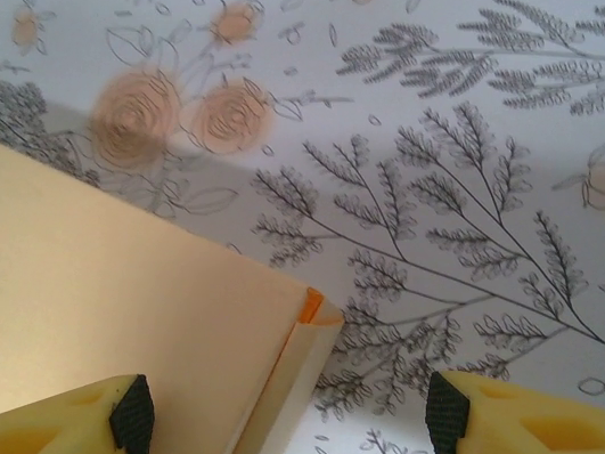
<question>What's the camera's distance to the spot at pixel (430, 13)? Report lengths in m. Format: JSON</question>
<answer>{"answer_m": 0.149}</answer>
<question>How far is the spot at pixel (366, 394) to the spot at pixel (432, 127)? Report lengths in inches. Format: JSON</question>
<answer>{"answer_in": 3.4}</answer>
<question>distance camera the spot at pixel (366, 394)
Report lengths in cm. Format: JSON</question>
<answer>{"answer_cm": 13.5}</answer>
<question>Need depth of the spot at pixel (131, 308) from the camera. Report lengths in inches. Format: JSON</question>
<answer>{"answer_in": 4.1}</answer>
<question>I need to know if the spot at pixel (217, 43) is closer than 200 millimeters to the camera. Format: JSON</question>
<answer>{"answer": true}</answer>
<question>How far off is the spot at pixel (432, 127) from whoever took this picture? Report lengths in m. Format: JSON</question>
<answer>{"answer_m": 0.143}</answer>
